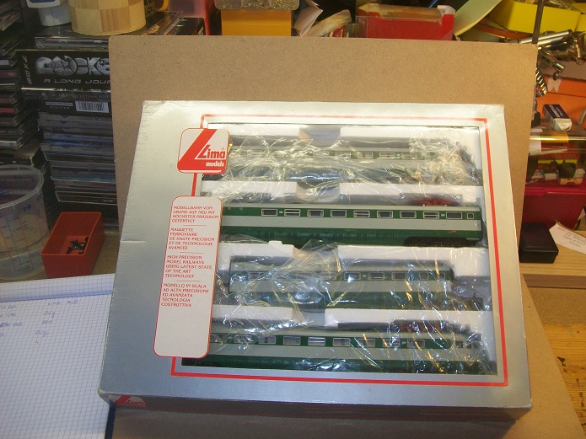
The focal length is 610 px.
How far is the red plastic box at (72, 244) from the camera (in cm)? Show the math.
Opposite edges: (72, 211), (72, 276)
Real size ≈ 8.3 cm
Size in pixels = 276 − 211 = 65 px
Depth = focal length × real size / size in pixels = 610 × 8.3 / 65 = 77.9 cm
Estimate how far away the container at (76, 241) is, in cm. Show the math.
Opposite edges: (72, 211), (72, 276)
Real size ≈ 8.3 cm
Size in pixels = 276 − 211 = 65 px
Depth = focal length × real size / size in pixels = 610 × 8.3 / 65 = 77.9 cm
